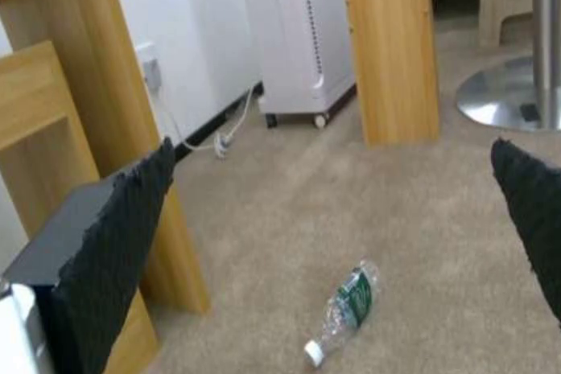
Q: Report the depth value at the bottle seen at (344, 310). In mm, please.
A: I'd say 680 mm.
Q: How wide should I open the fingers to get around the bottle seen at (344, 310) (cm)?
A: Around 6.7 cm across.
